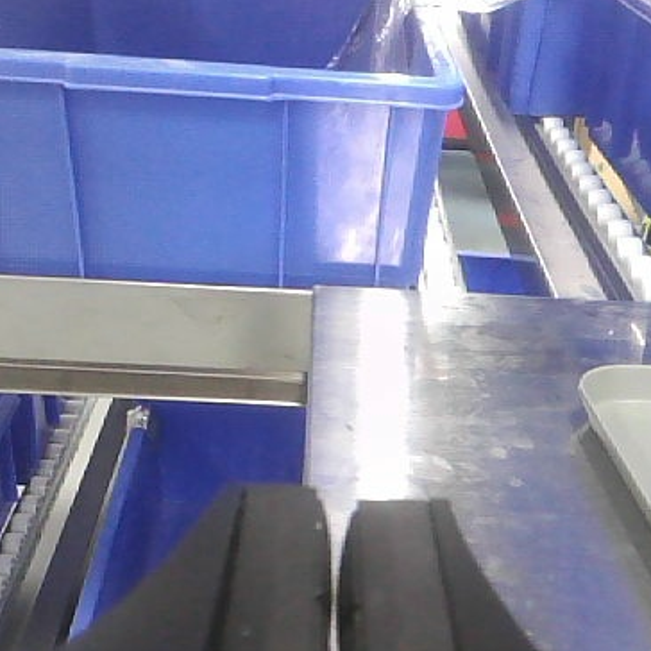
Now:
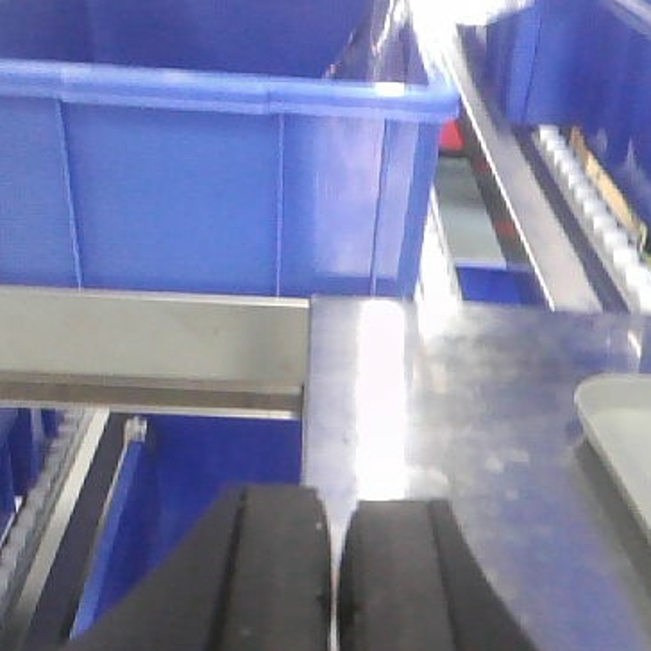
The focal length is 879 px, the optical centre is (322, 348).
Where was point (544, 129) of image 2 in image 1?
[548, 119]
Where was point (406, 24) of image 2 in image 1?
[411, 12]
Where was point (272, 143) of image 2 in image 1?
[276, 132]
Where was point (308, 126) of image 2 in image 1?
[312, 116]
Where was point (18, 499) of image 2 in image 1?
[20, 487]
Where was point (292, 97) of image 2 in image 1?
[296, 87]
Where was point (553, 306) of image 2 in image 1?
[556, 296]
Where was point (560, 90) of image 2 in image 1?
[565, 80]
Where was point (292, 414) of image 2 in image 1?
[295, 400]
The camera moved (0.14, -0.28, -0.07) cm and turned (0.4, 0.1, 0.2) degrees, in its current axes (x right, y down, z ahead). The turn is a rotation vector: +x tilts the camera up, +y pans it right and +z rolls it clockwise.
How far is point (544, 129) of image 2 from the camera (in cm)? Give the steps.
In image 1: (548, 119)
Lens distortion: small
Without the rotation = (548, 119) rotated by (-0.4, -0.1, -0.2) degrees = (545, 125)
Disparity in y = 125 - 129 = -4 px, too small to triangulate
Estimated depth ~ 103.8 cm
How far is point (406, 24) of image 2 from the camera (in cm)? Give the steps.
In image 1: (411, 12)
Lens distortion: small
Without the rotation = (411, 12) rotated by (-0.4, -0.1, -0.2) degrees = (408, 19)
Disparity in y = 19 - 24 = -5 px, too small to triangulate
Estimated depth ~ 73.2 cm
